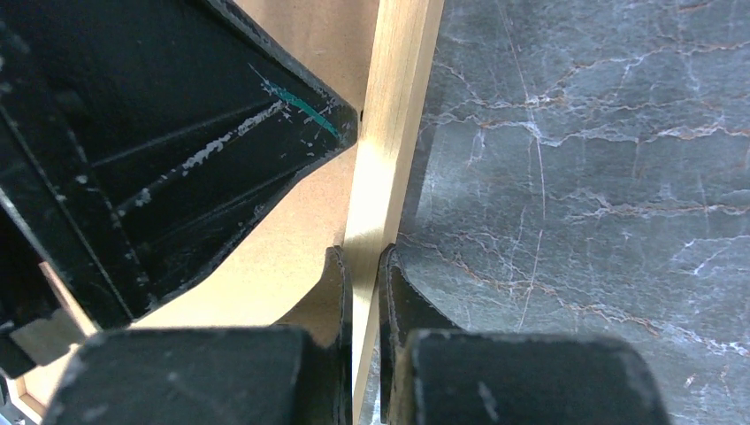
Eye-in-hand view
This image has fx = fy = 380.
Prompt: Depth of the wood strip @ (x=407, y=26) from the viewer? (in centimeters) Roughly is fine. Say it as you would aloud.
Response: twelve centimetres

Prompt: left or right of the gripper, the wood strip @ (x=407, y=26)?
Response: right

